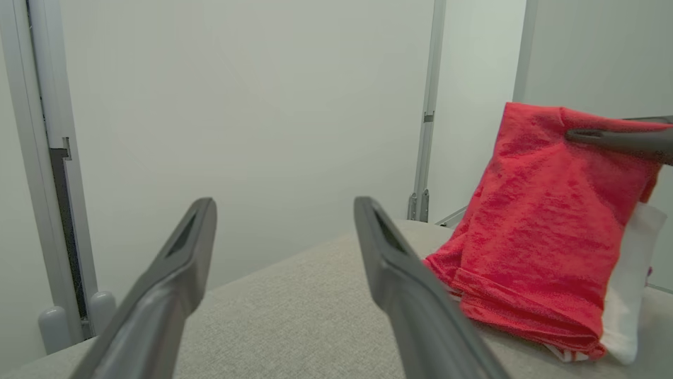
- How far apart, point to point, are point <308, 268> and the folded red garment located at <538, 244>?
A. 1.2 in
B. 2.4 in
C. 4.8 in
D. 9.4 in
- D.
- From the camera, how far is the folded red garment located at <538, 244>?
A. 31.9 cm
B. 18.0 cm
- A.
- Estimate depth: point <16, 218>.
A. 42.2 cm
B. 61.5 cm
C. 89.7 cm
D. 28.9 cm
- A.
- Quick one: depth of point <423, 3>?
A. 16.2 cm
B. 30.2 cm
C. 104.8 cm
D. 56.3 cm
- C.
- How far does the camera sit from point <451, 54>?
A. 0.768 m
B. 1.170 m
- B.
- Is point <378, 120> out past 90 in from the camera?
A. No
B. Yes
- A.
